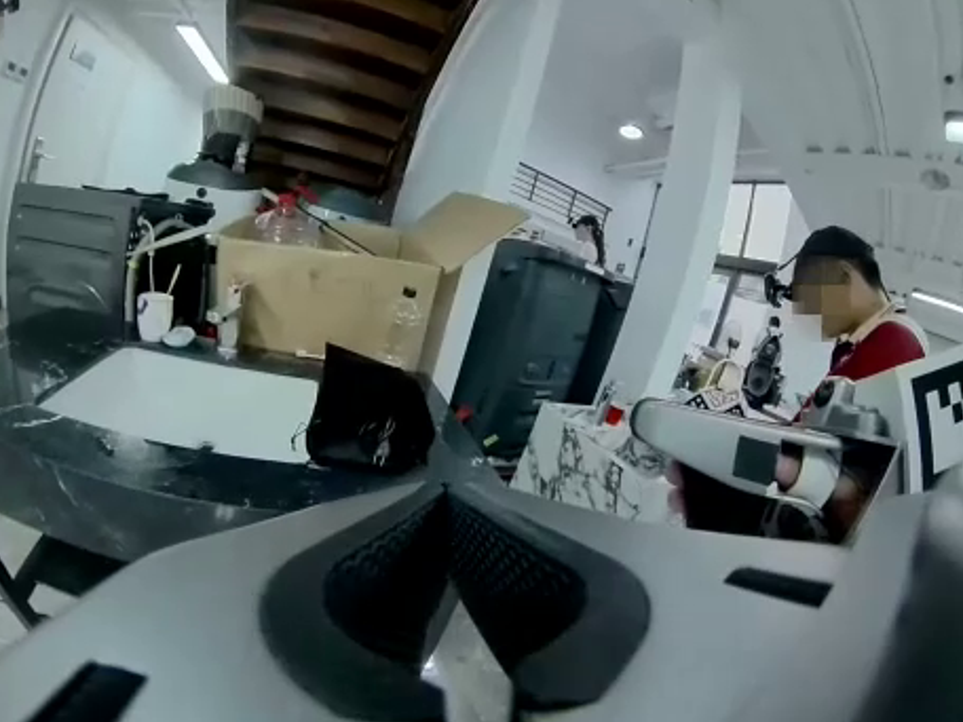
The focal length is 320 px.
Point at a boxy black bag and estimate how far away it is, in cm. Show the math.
Pixel: (370, 410)
Edges: (315, 402), (434, 432)
Apparent size = sqrt((434 - 315)^2 + (432 - 402)^2) = 123 px
Actual size: about 19.9 cm
Depth = focal length * actual size / apparent size = 320 * 19.9 / 123 = 51.8 cm
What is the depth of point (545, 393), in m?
1.36
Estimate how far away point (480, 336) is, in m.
1.29
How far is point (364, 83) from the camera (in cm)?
171.8
